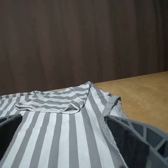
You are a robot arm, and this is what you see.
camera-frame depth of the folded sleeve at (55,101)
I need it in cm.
36.7 cm
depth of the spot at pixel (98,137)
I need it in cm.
21.9 cm
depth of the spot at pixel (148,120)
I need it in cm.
25.5 cm
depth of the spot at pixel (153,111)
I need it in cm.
28.1 cm
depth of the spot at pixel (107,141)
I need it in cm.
21.0 cm
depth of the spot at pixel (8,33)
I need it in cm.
83.8 cm
